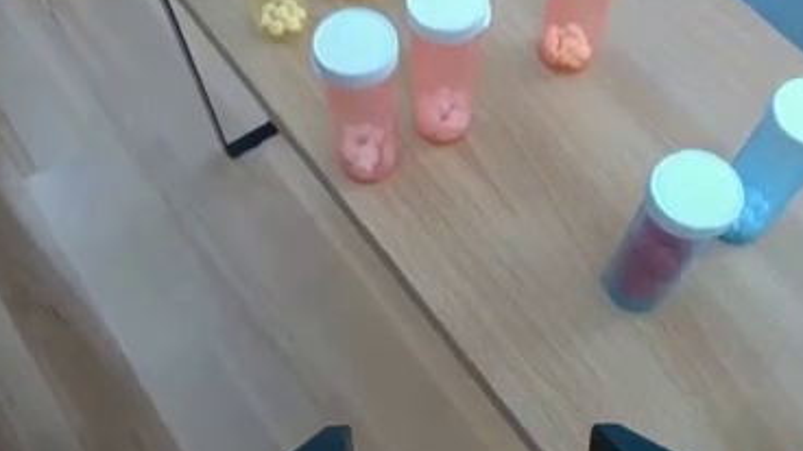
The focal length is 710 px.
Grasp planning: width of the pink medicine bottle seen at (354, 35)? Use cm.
Somewhere near 2.3 cm.
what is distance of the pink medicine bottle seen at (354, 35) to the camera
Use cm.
That's 21.8 cm.
